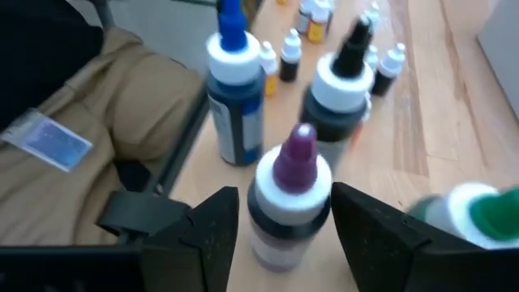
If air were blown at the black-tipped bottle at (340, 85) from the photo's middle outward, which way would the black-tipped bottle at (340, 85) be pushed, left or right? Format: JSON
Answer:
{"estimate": "right"}
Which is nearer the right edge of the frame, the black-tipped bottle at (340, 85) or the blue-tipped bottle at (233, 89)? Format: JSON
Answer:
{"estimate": "the black-tipped bottle"}
